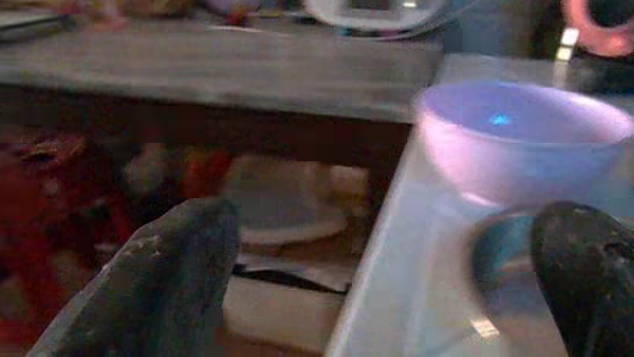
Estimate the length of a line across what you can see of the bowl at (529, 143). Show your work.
Actual span ≈ 12.1 cm
Edge pixels: (425, 143), (626, 143)
Span in pixels = 626 - 425 = 201 px
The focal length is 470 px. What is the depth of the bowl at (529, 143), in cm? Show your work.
Distance = focal length · actual span / span in pixels = 470 · 12.1 / 201 = 28.3 cm
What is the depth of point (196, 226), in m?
0.079
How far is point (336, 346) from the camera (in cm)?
21.9
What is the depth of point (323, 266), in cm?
93.5
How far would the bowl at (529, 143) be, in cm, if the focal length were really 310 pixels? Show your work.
Distance = focal length · actual span / span in pixels = 310 · 12.1 / 201 = 18.7 cm
